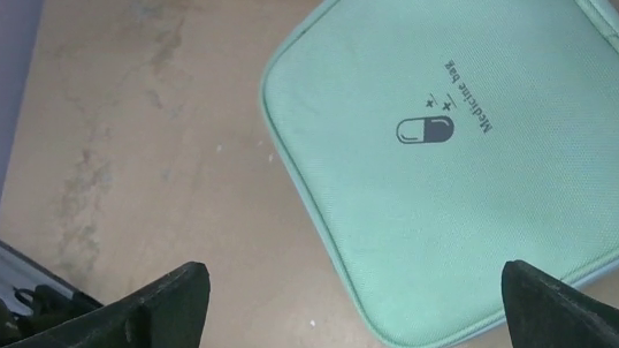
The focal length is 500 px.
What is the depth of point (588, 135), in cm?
27.4
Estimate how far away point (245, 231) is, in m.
0.506
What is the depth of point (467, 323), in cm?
30.2
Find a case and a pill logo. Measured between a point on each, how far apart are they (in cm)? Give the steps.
Case: pixel (491, 135), depth: about 30.0 cm
Pill logo: pixel (420, 129), depth: about 32.4 cm
Difference across the image: about 4.1 cm
Depth difference = 32.4 - 30.0 = 2.4 cm
Straight-line distance = sqrt(difference across the image^2 + depth difference^2) = sqrt(4.1^2 + 2.4^2) = 4.8 cm
